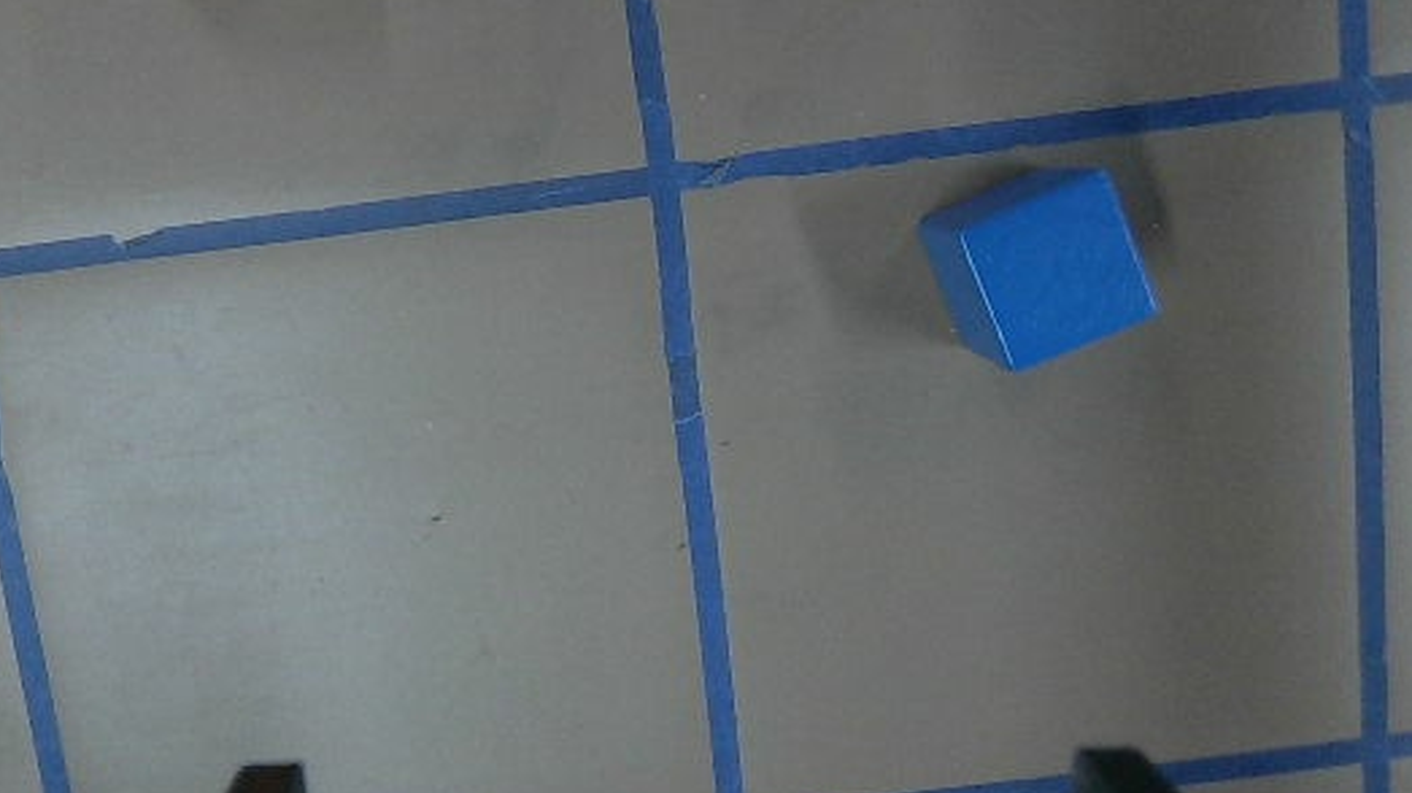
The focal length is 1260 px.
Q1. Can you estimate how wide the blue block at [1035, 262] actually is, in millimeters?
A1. 59 millimeters

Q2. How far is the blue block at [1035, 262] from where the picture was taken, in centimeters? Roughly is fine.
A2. 38 centimeters

